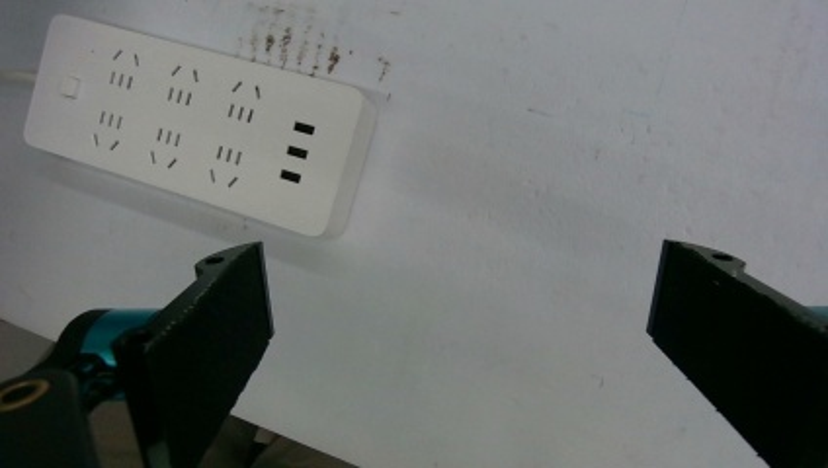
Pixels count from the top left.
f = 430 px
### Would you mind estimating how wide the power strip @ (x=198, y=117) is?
8.6 cm

